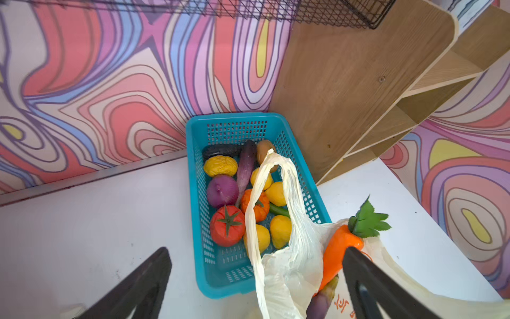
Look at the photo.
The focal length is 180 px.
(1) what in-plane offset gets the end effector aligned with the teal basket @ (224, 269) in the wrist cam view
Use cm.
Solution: left by 6.4, down by 26.6
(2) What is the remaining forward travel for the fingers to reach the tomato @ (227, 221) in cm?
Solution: 20.8
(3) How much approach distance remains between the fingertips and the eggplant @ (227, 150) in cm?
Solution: 38.0
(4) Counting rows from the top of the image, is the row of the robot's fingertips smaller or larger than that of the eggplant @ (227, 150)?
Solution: larger
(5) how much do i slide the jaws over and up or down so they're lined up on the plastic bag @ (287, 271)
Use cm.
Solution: right by 4.2, down by 13.9
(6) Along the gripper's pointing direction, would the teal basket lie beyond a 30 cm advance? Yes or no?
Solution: no
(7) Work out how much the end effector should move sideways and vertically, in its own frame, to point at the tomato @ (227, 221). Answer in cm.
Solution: left by 5.6, down by 18.4
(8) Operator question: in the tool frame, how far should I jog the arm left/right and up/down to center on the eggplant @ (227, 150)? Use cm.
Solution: left by 7.4, down by 11.4
